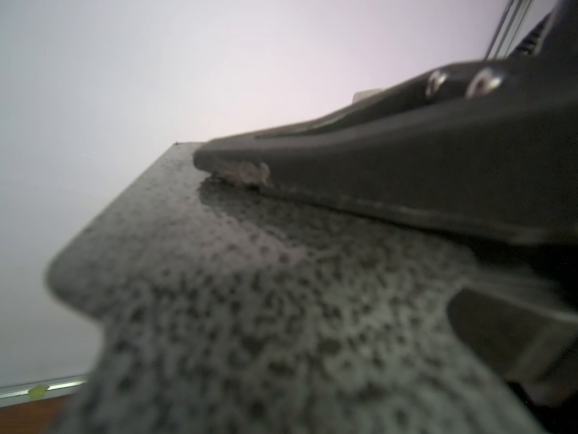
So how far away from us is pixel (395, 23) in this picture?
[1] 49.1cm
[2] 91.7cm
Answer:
[1]
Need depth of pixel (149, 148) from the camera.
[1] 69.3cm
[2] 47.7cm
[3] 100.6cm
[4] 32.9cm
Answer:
[4]
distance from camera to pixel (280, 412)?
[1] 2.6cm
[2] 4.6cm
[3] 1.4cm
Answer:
[1]
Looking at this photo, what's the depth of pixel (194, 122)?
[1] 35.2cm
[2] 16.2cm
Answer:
[1]
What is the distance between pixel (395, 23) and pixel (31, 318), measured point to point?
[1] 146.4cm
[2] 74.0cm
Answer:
[2]
